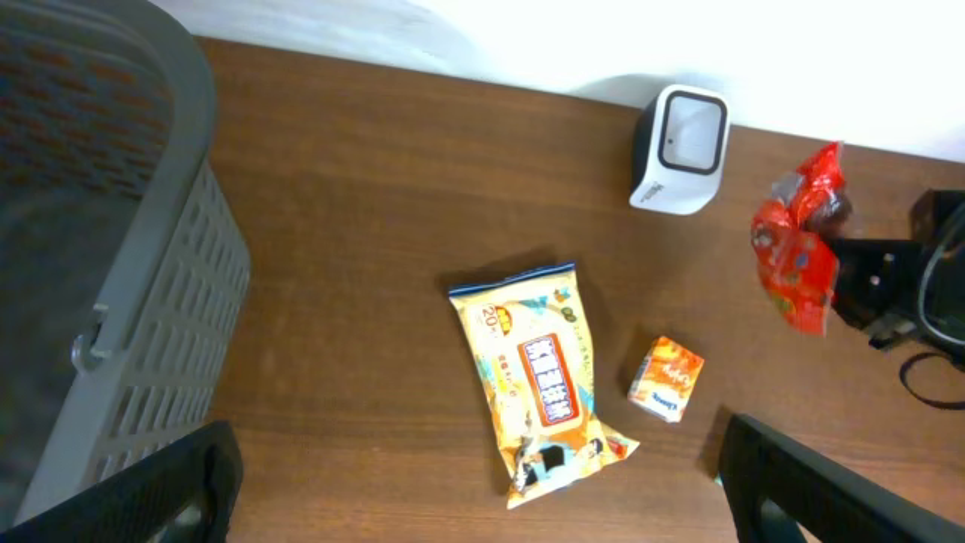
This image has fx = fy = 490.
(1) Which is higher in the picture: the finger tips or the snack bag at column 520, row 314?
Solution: In the picture, the snack bag at column 520, row 314 appears higher than the finger tips.
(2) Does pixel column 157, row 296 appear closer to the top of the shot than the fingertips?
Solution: Yes.
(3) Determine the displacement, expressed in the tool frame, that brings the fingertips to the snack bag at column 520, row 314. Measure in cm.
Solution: Measured from the fingertips in the tool frame, the snack bag at column 520, row 314 lies 3.6 centimetres to the right, 18.5 centimetres down and 35.8 centimetres forward.
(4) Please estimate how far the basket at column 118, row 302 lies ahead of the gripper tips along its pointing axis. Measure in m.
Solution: To be level with the basket at column 118, row 302, the gripper must still advance 0.100 metres.
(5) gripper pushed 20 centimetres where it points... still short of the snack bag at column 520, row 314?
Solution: yes
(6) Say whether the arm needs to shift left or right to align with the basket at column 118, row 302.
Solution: To bring the tool in line with the basket at column 118, row 302, nudge it left.
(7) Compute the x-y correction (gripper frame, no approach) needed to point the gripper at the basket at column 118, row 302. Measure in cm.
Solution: The in-plane displacement from the gripper axis to the basket at column 118, row 302 amounts to 14.8 centimetres to the left and 2.5 centimetres down.
